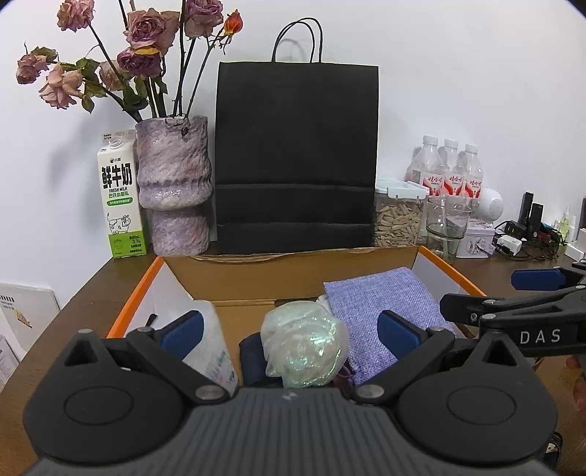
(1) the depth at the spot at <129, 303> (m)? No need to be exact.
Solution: roughly 0.20 metres
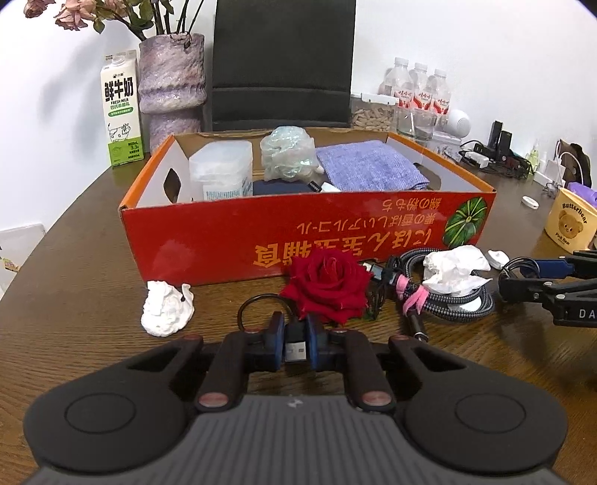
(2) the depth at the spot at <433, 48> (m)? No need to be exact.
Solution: roughly 0.51 metres
